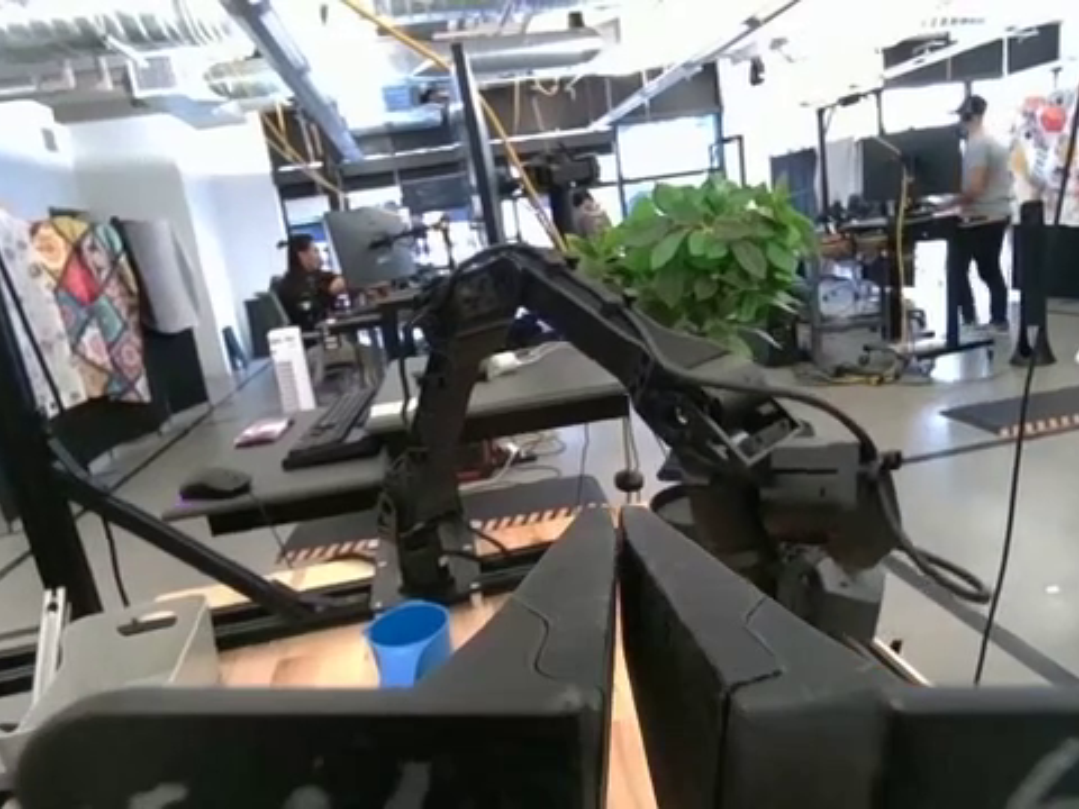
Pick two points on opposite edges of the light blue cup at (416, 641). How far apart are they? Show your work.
True size ≈ 7.1 cm
Edges: (374, 655), (449, 631)
Size in pixels = sqrt((449 - 374)^2 + (655 - 631)^2) = 79 px
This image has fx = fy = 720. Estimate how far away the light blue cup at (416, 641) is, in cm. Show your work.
Depth = focal length * true size / size in pixels = 720 * 7.1 / 79 = 64.7 cm
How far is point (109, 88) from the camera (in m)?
5.048
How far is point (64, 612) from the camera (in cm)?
73.5
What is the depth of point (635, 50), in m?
5.310
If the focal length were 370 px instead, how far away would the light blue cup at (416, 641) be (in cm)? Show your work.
Depth = focal length * true size / size in pixels = 370 * 7.1 / 79 = 33.3 cm
